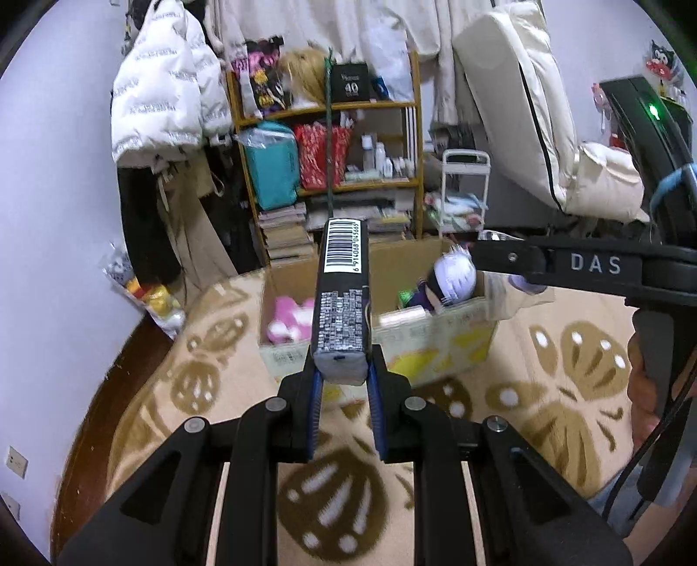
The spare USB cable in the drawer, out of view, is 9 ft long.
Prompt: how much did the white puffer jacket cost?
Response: Can't tell the jacket's price from a photo.

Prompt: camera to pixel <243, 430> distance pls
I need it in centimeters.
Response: 6.2 cm.

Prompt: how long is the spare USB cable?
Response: The spare USB cable is 9 ft long.

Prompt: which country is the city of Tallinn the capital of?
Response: Tallinn is the capital of Estonia.

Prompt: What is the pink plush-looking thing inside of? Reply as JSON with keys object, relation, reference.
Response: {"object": "pink plush-looking thing", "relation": "in", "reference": "open box"}

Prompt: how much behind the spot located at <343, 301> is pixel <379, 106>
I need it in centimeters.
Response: 74.6 cm.

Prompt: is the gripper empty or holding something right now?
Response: It's holding a black pack between its jaws.

